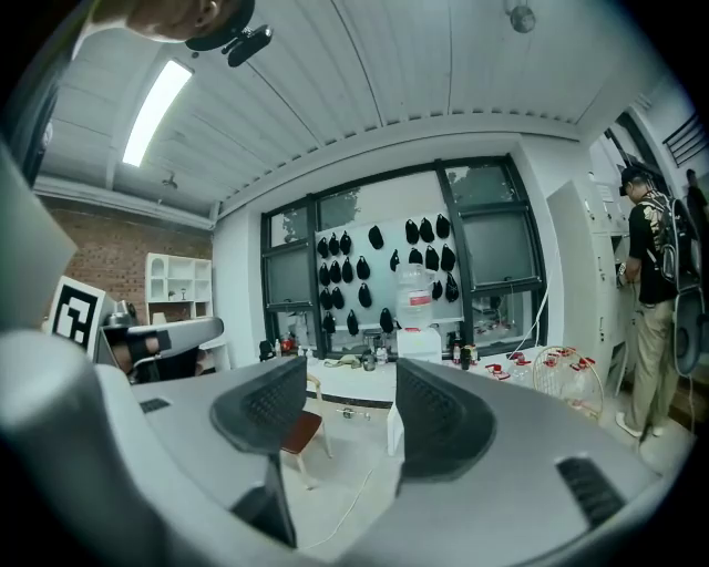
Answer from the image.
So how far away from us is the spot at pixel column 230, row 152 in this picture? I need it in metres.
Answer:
~1.355 m
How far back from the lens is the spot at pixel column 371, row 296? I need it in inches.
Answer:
~72.7 in
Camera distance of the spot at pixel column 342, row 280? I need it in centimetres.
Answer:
~196.5 cm
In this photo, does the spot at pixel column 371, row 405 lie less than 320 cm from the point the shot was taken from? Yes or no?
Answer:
Yes
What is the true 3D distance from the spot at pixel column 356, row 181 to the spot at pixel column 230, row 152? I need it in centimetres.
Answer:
~153.5 cm
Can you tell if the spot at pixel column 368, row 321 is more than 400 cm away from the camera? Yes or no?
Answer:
No
